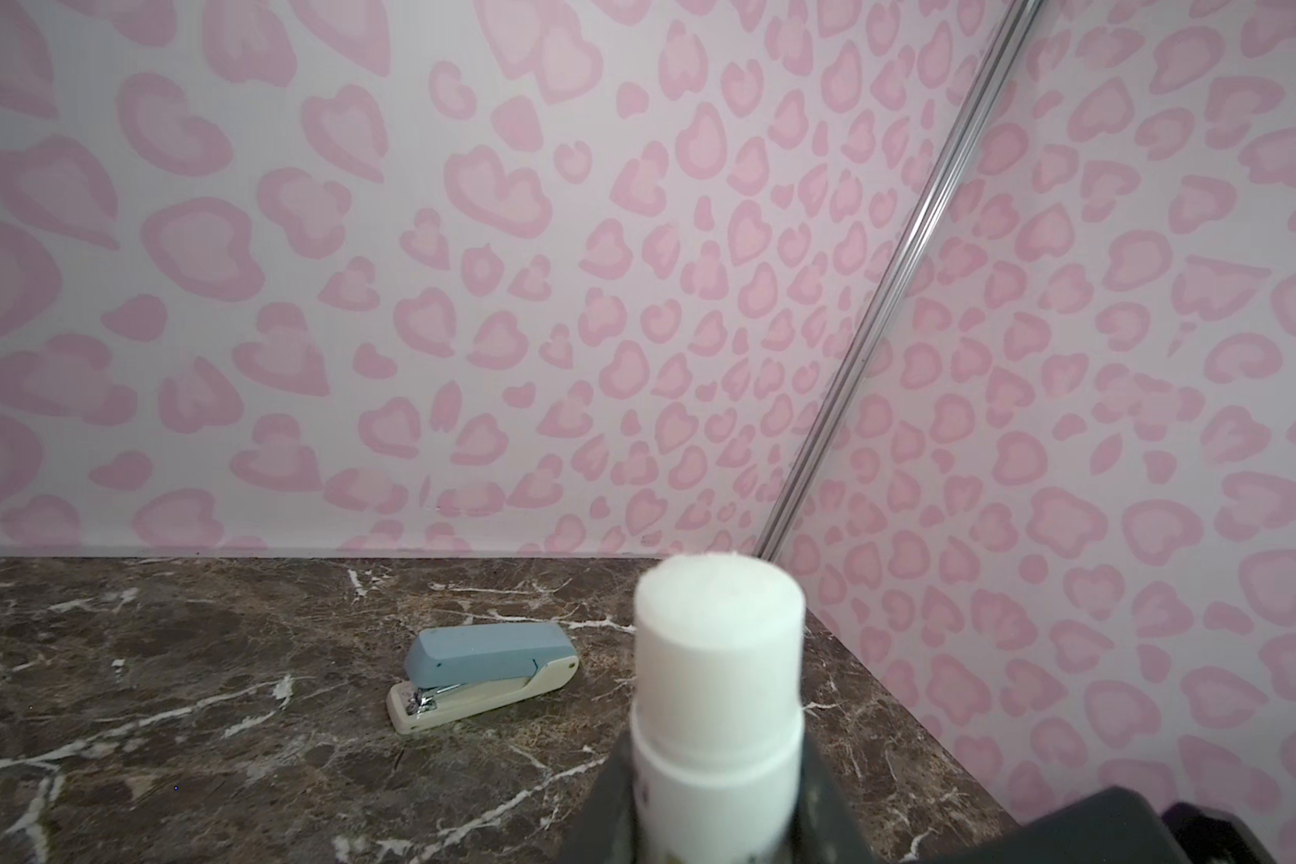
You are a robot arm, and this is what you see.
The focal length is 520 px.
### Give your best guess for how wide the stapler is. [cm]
approximately 7.3 centimeters

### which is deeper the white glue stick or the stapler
the stapler

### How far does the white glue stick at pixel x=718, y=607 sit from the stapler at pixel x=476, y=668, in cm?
approximately 41.8 centimeters

